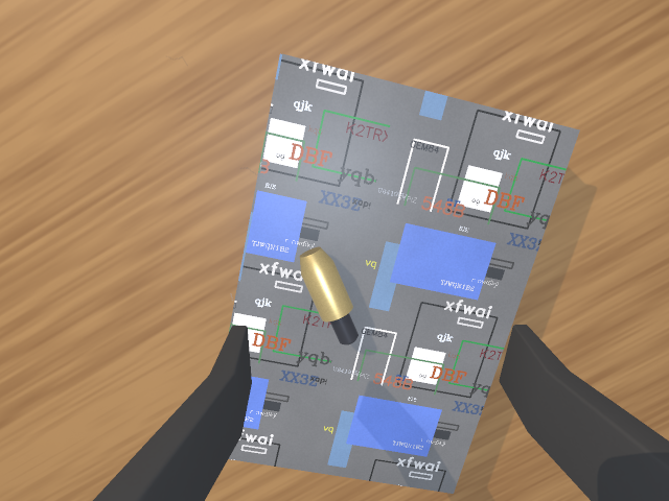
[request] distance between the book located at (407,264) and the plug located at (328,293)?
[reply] approx. 0.037 m
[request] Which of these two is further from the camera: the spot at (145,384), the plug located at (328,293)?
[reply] the spot at (145,384)
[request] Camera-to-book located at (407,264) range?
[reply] approx. 0.175 m
